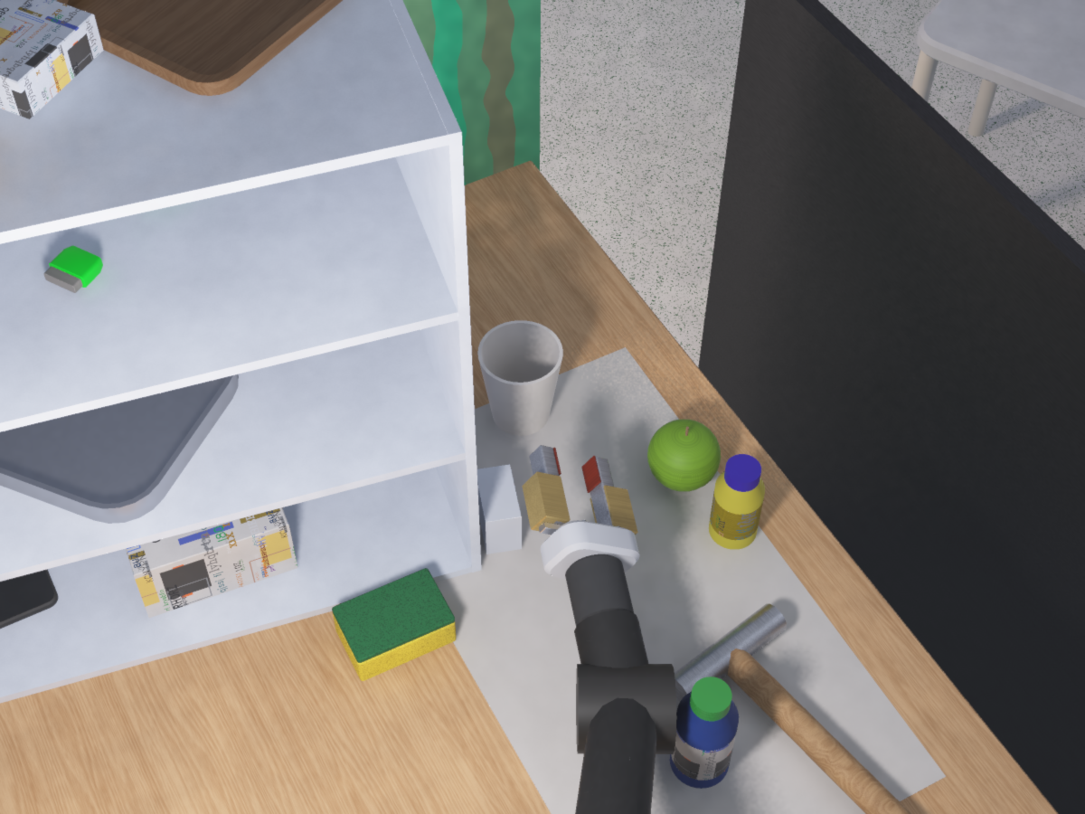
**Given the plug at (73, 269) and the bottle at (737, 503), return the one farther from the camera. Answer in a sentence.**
The bottle sits farther back.

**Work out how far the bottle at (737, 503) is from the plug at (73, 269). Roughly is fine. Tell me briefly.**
Roughly 2 ft in a straight line.

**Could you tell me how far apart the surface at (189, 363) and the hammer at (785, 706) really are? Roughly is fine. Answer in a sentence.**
That's roughly 2 ft.

